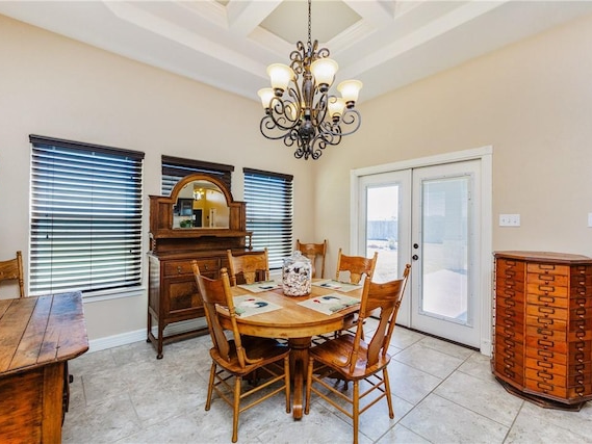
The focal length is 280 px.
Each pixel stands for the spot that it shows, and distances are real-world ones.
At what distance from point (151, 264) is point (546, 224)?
153 inches

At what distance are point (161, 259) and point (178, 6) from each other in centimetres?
232

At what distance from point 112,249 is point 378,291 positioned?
281 centimetres

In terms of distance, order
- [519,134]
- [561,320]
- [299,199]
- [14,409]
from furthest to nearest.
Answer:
[299,199], [519,134], [561,320], [14,409]

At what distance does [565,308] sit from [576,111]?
166 cm

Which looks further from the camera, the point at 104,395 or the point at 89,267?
the point at 89,267

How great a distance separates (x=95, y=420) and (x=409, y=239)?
339 cm

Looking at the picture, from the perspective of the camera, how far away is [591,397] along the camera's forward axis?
2.00 meters

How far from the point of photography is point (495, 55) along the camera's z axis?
9.22 feet

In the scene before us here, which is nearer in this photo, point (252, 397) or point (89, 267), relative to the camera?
point (252, 397)

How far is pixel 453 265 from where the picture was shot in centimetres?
315

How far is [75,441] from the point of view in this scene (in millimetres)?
1773

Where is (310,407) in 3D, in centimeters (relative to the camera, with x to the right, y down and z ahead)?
(11, 133, 204)

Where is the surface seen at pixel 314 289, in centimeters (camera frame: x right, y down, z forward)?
(17, 59, 249)

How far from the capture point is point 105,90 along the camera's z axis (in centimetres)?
300

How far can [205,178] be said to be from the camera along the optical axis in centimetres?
339

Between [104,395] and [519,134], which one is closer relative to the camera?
[104,395]

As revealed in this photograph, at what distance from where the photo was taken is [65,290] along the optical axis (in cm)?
282

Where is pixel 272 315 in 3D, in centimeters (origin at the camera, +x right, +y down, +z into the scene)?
(-15, 60, 182)

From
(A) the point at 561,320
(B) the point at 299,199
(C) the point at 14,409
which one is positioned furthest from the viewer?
(B) the point at 299,199

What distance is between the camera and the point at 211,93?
369 cm

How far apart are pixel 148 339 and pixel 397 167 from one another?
11.7 ft

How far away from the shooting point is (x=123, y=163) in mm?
3107
